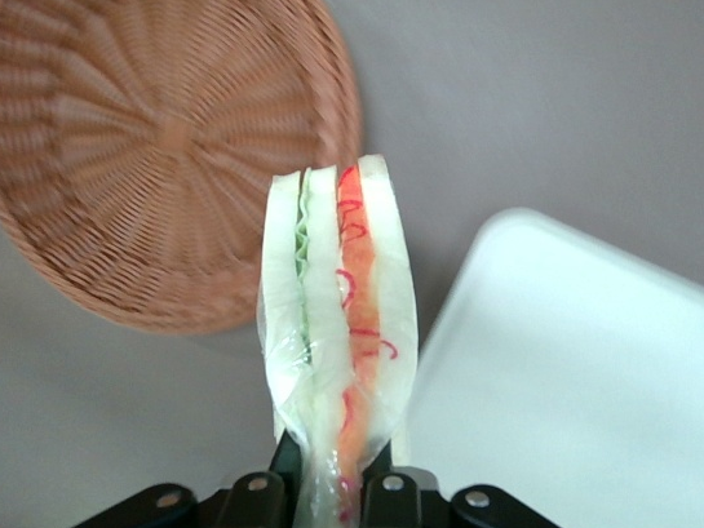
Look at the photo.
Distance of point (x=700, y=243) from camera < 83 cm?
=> Yep.
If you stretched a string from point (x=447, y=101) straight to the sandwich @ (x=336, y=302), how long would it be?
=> About 26.8 cm.
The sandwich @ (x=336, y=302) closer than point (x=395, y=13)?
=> Yep.
